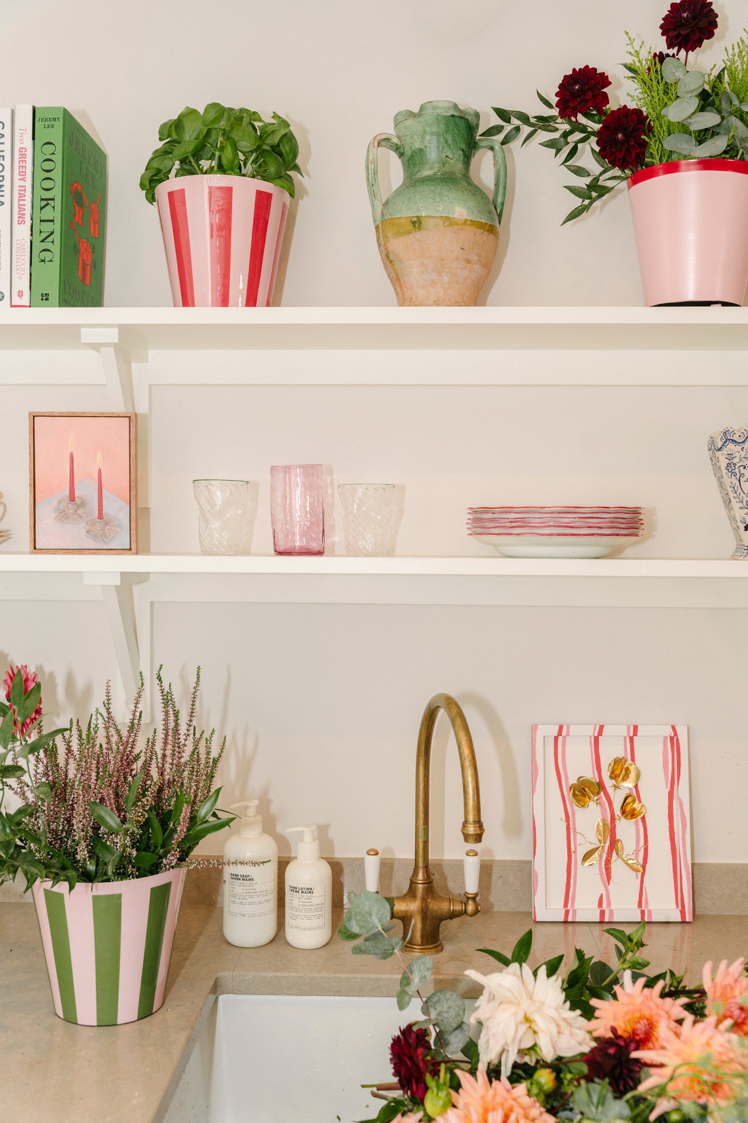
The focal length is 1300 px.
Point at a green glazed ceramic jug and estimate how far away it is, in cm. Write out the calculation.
Position in the image: (436, 206)
Endpoints: (434, 101), (439, 303)
Apparent size = sqrt((439 - 434)^2 + (303 - 101)^2) = 202 px
True size ≈ 26.5 cm
Depth = focal length * true size / apparent size = 1300 * 26.5 / 202 = 170.5 cm
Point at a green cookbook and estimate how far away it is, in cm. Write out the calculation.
Position in the image: (68, 214)
Endpoints: (61, 105), (70, 305)
Apparent size = sqrt((70 - 61)^2 + (305 - 105)^2) = 200 px
True size ≈ 26.6 cm
Depth = focal length * true size / apparent size = 1300 * 26.6 / 200 = 172.9 cm
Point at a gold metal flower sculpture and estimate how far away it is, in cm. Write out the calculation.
Position in the image: (625, 810)
Endpoints: (611, 859), (614, 757)
Apparent size = sqrt((614 - 611)^2 + (859 - 757)^2) = 102 px
True size ≈ 14.7 cm
Depth = focal length * true size / apparent size = 1300 * 14.7 / 102 = 187.4 cm
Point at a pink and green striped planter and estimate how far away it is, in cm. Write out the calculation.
Position in the image: (109, 946)
Endpoints: (73, 1021), (142, 877)
Apparent size = sqrt((142 - 73)^2 + (1021 - 877)^2) = 160 px
True size ≈ 19.2 cm
Depth = focal length * true size / apparent size = 1300 * 19.2 / 160 = 156.0 cm
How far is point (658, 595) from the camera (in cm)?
189.5
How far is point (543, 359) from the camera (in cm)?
187.9
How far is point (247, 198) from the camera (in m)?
1.715
